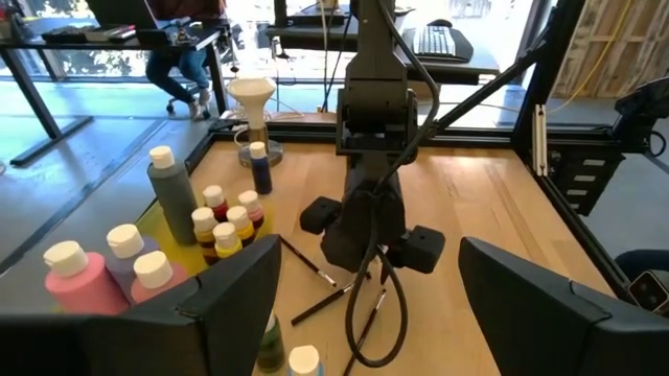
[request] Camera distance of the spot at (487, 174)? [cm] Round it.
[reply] 70 cm
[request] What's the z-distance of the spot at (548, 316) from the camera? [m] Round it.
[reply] 0.07 m
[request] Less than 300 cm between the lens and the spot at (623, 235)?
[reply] yep
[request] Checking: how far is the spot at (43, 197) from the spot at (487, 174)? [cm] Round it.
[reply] 239 cm
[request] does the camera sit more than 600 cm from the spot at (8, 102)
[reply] nope
